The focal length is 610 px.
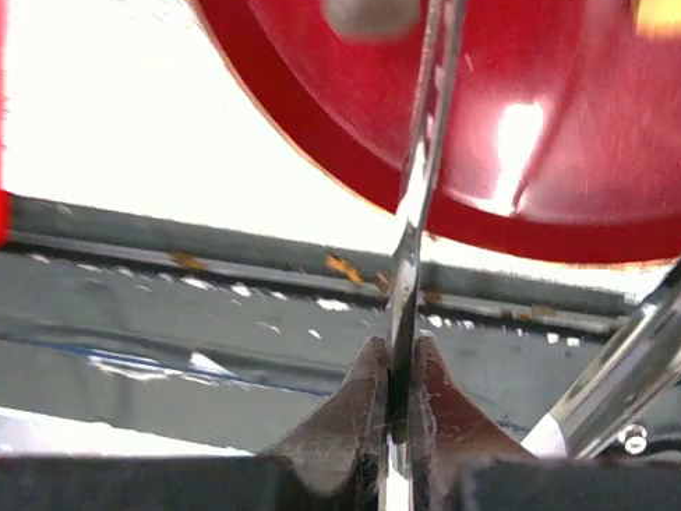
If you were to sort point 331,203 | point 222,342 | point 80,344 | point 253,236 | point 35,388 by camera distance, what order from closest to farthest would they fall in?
point 331,203 → point 253,236 → point 222,342 → point 80,344 → point 35,388

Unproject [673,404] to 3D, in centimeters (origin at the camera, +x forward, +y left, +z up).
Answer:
(27.5, -16.1, -7.2)

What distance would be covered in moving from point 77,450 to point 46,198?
18.5 cm

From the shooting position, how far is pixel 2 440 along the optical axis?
1.406ft

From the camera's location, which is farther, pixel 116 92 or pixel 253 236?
pixel 253 236

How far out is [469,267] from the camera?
0.944 feet

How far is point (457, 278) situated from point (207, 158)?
0.429 feet

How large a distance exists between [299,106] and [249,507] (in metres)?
0.23

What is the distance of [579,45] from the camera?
0.709 feet

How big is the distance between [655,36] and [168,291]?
0.26 metres

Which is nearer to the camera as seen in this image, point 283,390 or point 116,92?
point 116,92

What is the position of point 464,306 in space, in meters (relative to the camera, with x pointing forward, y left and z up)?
(0.301, -0.063, -0.026)

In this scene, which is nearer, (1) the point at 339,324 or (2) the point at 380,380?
(2) the point at 380,380

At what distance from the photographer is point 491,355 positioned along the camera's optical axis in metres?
0.30

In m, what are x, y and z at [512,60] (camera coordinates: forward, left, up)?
(0.225, -0.065, 0.074)

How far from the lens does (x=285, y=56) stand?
0.25 metres

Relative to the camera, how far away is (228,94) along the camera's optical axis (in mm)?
267

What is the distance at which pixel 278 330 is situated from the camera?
0.32 meters

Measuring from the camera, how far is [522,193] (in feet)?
0.82

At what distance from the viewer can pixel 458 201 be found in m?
0.26

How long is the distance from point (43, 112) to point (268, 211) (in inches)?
4.46

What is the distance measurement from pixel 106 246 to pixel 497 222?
21.0cm

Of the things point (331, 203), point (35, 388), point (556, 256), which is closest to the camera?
point (556, 256)
